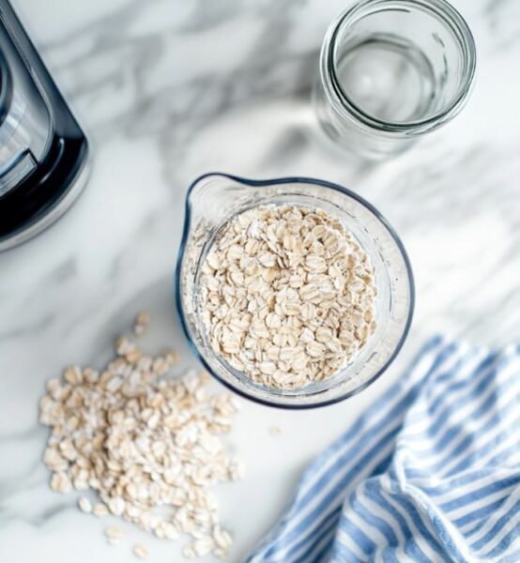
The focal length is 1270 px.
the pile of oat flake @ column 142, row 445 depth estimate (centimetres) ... 64.8
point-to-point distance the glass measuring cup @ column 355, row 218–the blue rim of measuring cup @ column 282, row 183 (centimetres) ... 4.3
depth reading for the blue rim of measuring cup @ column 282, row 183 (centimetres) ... 60.6
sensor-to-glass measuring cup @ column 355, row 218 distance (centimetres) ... 62.2
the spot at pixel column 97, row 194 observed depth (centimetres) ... 65.3
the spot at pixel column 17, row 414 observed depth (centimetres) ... 65.6
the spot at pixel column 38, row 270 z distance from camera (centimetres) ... 65.2
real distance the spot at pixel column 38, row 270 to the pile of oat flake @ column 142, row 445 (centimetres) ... 10.4
